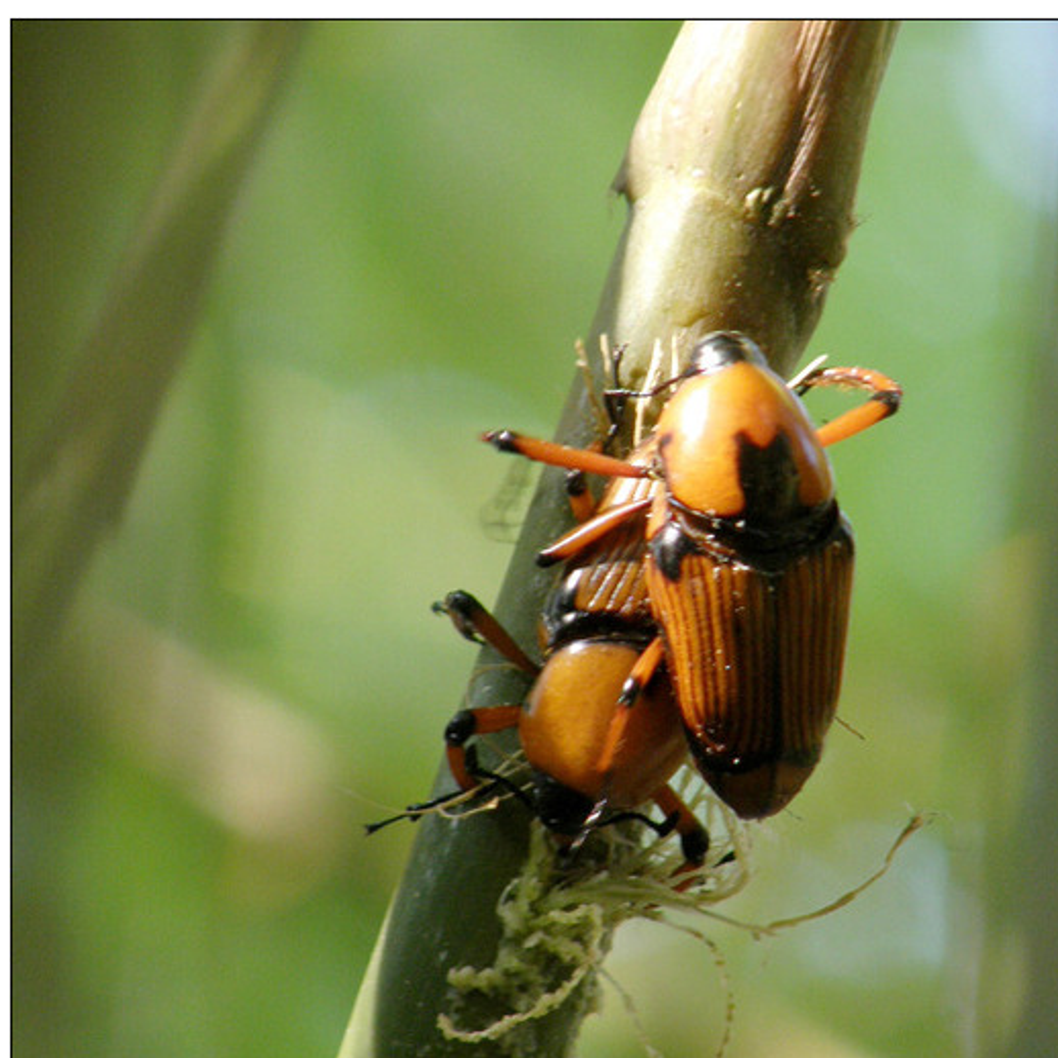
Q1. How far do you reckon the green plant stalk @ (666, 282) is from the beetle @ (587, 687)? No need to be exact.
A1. Roughly 3 centimeters.

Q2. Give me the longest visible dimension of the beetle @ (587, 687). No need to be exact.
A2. Roughly 3 centimeters.

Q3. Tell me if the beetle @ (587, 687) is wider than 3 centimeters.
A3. No.

